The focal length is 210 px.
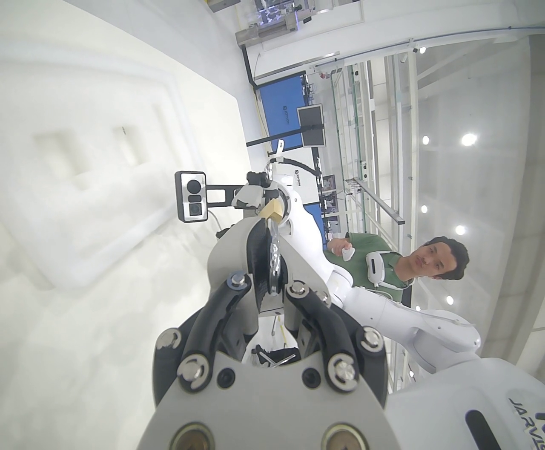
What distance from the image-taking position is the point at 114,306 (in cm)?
24.7

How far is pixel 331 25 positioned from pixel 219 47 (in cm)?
189.4

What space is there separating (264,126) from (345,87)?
6.862 ft

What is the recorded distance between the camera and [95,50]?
24.1 cm

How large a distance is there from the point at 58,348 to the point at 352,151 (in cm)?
553.2

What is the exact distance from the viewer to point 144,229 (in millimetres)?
286

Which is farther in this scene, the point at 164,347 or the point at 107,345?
the point at 107,345

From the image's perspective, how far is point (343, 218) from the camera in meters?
5.278

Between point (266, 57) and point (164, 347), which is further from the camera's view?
point (266, 57)

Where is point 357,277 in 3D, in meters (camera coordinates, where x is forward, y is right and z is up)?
(1.049, 0.466, -0.232)

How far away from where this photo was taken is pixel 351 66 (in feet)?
13.259

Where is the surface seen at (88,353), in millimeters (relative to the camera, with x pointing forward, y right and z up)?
(209, -197, -132)

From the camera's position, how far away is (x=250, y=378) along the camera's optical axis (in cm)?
5.9

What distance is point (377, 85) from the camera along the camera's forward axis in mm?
4162

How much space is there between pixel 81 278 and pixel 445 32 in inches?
182.99

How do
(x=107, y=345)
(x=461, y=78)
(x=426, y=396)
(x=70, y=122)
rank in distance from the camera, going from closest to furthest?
1. (x=70, y=122)
2. (x=107, y=345)
3. (x=426, y=396)
4. (x=461, y=78)

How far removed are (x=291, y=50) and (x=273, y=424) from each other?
4.464m

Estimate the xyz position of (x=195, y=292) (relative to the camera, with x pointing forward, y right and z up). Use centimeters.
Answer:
(41.4, -14.7, -12.2)

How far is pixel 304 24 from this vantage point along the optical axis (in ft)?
10.110

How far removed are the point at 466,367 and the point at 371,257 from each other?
0.761m

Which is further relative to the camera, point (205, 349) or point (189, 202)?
point (189, 202)

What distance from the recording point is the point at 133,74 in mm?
296

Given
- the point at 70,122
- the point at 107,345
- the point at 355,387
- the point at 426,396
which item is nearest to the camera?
the point at 355,387
